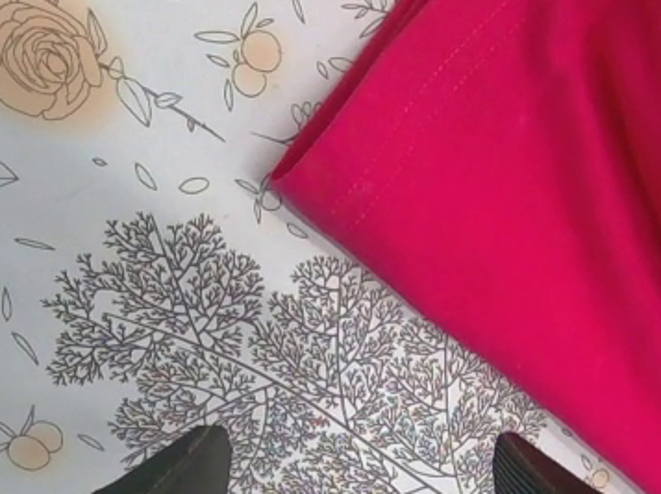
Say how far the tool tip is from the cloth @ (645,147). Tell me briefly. Straight-line range from the fingertips to the cloth @ (645,147): 12.8 centimetres.
